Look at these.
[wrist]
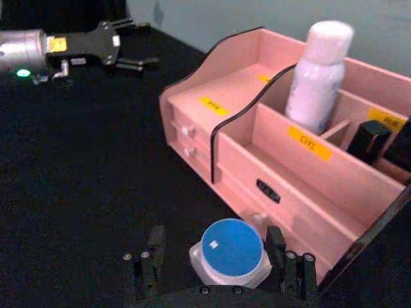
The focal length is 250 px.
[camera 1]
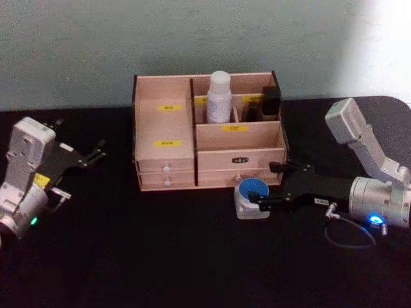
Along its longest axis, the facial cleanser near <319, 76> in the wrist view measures 9.6 centimetres.
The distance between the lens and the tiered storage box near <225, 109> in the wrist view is 32.0 centimetres.
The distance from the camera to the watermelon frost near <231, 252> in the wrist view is 21.4 centimetres.
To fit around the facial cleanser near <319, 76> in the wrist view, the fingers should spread 4.2 centimetres.
